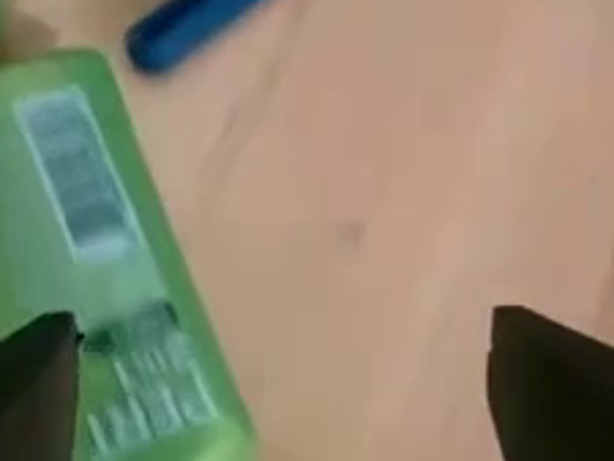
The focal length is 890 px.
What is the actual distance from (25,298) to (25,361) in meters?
0.061

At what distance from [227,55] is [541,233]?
0.074 meters

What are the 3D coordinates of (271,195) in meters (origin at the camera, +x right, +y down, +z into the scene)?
(-0.008, -0.007, 0.181)

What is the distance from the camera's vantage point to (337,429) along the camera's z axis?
17.3 centimetres

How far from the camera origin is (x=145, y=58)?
0.589ft

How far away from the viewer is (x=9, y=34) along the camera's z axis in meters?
0.179

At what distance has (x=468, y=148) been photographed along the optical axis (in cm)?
19.0

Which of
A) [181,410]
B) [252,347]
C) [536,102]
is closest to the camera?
[181,410]

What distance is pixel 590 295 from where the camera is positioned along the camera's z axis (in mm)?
187

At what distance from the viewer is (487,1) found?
7.82 inches

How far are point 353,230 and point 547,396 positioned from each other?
3.60 inches

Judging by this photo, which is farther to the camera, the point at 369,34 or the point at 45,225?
the point at 369,34

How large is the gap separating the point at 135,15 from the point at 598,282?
0.362 ft

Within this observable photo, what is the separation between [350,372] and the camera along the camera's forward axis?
17.6cm

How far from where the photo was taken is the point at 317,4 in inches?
7.56

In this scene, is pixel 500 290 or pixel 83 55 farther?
pixel 500 290

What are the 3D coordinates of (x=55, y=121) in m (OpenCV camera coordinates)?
(-0.044, -0.019, 0.151)

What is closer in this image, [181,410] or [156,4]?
[181,410]

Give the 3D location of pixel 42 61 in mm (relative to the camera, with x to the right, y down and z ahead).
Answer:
(-48, -30, 155)

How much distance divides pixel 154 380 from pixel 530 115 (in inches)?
3.94

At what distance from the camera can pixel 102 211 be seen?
0.488 ft

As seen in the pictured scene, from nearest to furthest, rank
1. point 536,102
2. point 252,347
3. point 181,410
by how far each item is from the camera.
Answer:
point 181,410, point 252,347, point 536,102
